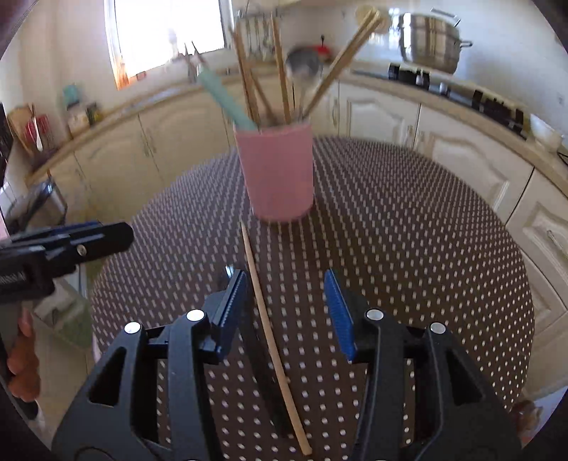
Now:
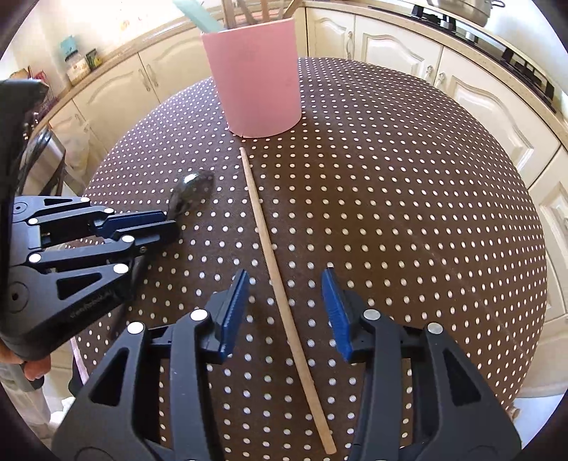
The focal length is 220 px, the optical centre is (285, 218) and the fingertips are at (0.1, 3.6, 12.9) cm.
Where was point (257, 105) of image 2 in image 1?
[282, 196]
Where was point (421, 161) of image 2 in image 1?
[413, 228]
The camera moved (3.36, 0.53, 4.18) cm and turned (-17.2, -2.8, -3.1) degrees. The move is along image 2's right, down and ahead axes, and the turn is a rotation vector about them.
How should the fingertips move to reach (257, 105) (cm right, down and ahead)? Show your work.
Match in image 1: (282, 196)
Lens distortion: too large to triangulate
Depth by eye ~ 15.8 cm
Right of the camera ~ -2.2 cm
Down from the camera ~ -9.1 cm
Offset = (right, down, depth) - fingertips = (-2.2, -9.1, 15.8) - (0.1, 3.6, 12.9) = (-2.3, -12.7, 2.9) cm
Would closing now pinch that exact spot? no
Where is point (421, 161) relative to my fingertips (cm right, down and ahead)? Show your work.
Match in image 1: (413, 228)
Lens distortion: too large to triangulate
Depth by eye ~ 15.8 cm
Right of the camera ~ 11.8 cm
Down from the camera ~ -5.0 cm
Offset = (right, down, depth) - fingertips = (11.8, -5.0, 15.8) - (0.1, 3.6, 12.9) = (11.7, -8.6, 2.9) cm
Would closing now pinch that exact spot? no
